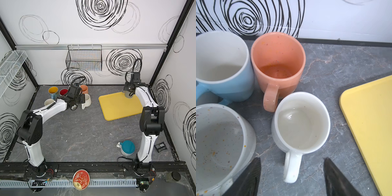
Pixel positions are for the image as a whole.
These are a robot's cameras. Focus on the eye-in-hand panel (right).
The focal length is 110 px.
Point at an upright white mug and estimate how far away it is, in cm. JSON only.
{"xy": [300, 125], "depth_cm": 23.9}
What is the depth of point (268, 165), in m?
0.208
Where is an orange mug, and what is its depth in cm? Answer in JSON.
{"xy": [278, 56], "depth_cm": 22.3}
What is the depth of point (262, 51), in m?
0.196
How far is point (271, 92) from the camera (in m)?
0.163
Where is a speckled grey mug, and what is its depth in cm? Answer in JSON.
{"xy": [204, 144], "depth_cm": 18.8}
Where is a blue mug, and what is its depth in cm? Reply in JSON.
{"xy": [216, 57], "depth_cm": 18.2}
